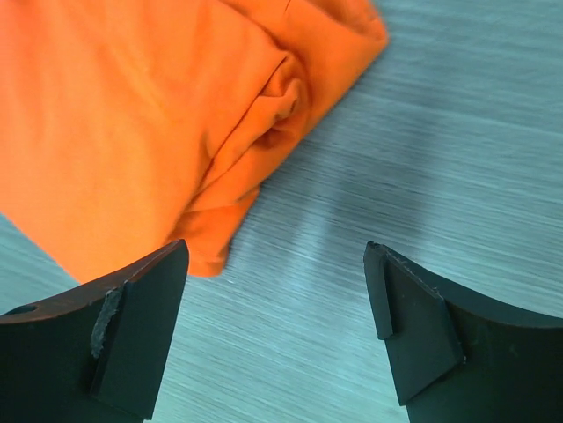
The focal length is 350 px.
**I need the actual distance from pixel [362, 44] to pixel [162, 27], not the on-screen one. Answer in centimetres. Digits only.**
9.6

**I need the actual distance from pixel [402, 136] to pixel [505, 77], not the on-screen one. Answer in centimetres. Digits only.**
5.4

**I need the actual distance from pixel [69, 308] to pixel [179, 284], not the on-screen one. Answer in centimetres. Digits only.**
6.4

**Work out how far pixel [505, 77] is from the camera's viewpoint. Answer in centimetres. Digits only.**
16.7

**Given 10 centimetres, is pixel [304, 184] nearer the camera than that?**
no

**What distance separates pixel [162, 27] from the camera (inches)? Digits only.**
6.5

